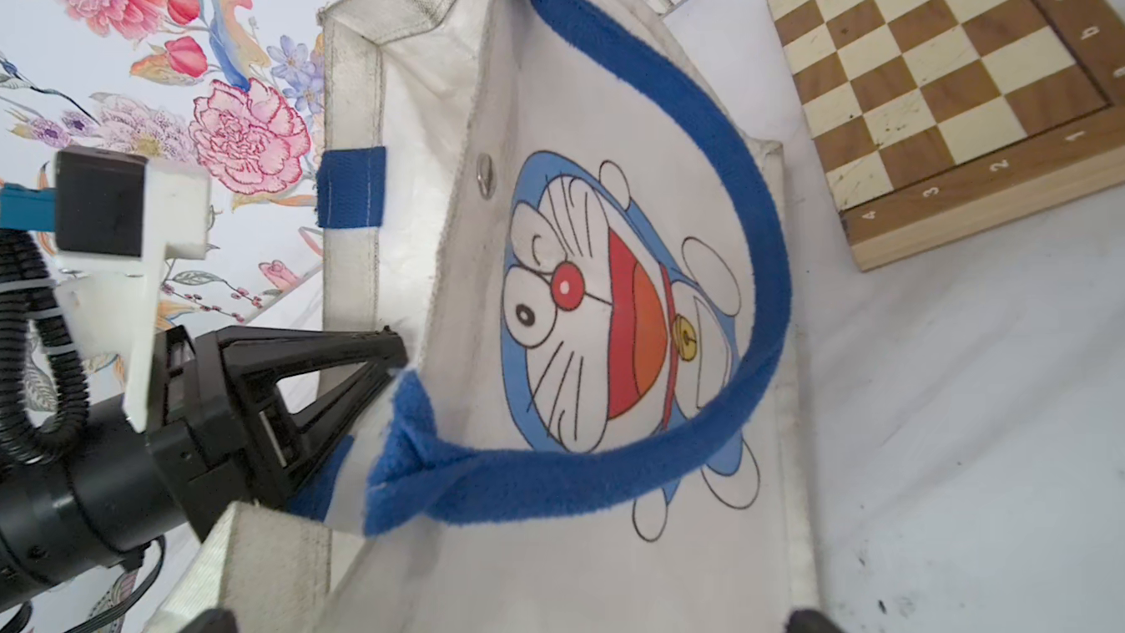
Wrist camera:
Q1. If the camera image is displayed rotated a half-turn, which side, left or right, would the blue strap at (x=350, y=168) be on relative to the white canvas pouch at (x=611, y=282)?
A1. right

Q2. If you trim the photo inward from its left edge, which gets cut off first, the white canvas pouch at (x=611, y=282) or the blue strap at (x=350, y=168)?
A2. the blue strap

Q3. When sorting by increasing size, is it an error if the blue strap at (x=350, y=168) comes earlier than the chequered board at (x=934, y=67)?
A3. no

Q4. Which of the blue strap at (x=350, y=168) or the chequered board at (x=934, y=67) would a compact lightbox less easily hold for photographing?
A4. the chequered board

